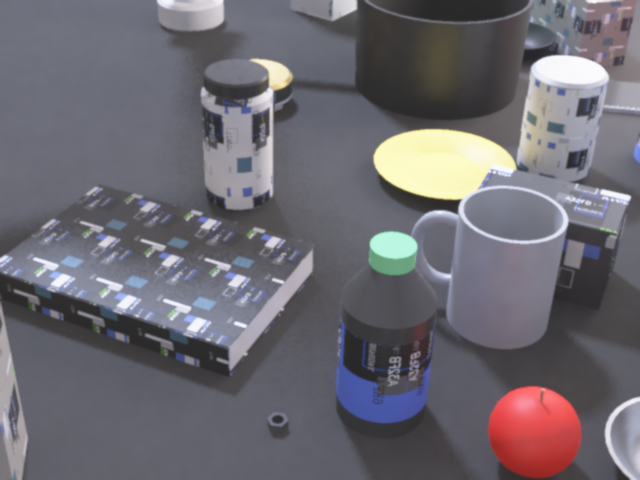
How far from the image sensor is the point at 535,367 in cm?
73.0

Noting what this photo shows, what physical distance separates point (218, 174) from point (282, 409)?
10.85 inches

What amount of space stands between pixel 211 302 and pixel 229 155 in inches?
6.95

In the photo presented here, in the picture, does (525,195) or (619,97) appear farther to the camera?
(619,97)

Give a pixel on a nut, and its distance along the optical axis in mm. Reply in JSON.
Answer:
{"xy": [277, 418], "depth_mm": 672}

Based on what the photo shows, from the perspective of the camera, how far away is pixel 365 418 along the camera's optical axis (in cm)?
65.6

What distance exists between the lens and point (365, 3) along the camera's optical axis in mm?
1061

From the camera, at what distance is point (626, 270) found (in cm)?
84.0

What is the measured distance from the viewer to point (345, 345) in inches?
25.15

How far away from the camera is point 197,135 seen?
3.384 ft

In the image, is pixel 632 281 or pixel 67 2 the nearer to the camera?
pixel 632 281

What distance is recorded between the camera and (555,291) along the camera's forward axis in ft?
2.621

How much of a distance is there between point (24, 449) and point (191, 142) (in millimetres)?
454

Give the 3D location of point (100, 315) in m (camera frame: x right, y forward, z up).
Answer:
(-0.170, 0.739, -0.058)

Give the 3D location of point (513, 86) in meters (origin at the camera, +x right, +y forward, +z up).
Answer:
(0.224, 1.106, 0.177)

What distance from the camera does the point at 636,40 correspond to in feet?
4.242

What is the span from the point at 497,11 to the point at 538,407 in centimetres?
67.9

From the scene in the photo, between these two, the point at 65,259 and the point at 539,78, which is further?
the point at 539,78

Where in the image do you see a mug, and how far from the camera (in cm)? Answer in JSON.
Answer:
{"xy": [496, 269], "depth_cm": 70.8}
